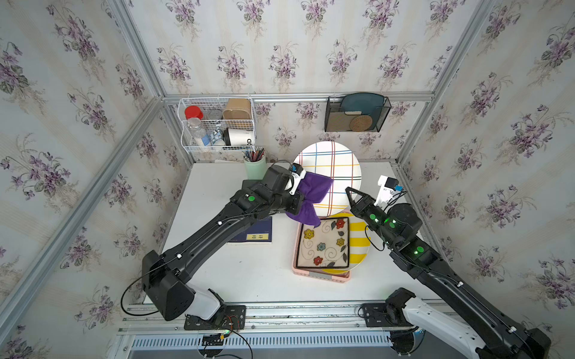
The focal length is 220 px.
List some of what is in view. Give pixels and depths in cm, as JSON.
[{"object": "teal plate in holder", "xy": [368, 103], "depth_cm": 93.9}, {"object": "white cylindrical mug", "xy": [232, 137], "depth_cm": 96.0}, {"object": "round cork coaster", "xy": [359, 123], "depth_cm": 98.8}, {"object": "red lidded jar", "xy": [191, 112], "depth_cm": 93.7}, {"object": "clear plastic bottle", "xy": [196, 133], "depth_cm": 93.5}, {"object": "navy blue book", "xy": [259, 231], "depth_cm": 95.2}]
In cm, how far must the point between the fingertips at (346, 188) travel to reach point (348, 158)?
9.6
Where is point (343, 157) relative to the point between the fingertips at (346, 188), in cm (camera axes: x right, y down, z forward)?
-0.4, -10.0, 1.7
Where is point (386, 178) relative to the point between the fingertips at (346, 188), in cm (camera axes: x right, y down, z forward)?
9.2, -3.1, -7.3
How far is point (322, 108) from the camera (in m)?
1.03
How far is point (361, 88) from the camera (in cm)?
97.2
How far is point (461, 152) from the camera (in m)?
0.86
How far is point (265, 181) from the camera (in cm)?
55.9
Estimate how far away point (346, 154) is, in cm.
69.9
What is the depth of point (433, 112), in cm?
100.5
